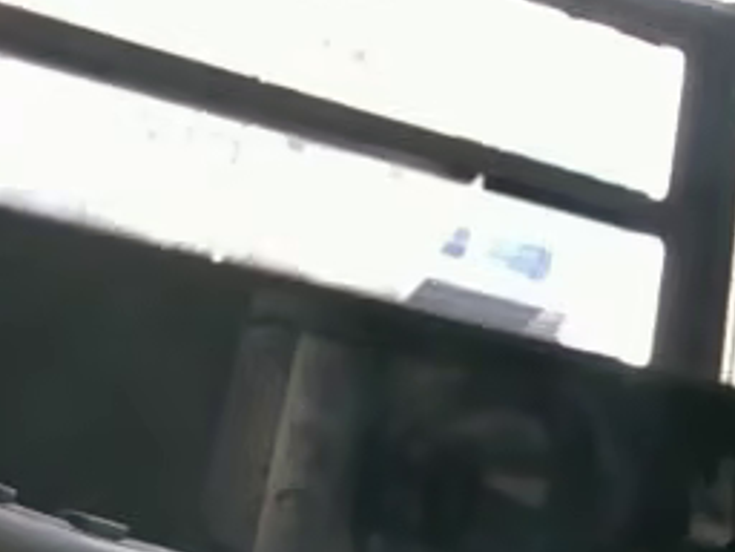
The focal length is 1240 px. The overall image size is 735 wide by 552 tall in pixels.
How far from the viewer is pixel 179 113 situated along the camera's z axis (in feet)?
10.009

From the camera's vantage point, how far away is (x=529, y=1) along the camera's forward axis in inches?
131.73

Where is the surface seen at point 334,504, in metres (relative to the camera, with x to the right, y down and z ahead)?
(-0.010, 0.079, 0.430)

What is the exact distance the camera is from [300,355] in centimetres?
44.5

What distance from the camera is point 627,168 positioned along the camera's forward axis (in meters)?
3.245

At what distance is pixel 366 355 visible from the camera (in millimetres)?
450

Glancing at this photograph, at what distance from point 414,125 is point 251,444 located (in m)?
2.764

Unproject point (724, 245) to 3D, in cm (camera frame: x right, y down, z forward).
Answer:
(96.3, -8.2, 323.1)

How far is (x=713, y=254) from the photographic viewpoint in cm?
321.5

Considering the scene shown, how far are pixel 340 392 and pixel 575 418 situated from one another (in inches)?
3.49

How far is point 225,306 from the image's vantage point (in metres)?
0.445

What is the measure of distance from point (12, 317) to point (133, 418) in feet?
0.165

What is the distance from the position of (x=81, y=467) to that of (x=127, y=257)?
7.4 centimetres

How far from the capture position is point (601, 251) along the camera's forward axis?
316.0 centimetres

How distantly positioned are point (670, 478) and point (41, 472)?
0.220 metres

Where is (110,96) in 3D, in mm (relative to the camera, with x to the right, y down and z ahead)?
(-572, -409, 3028)

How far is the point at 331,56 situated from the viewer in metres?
3.164
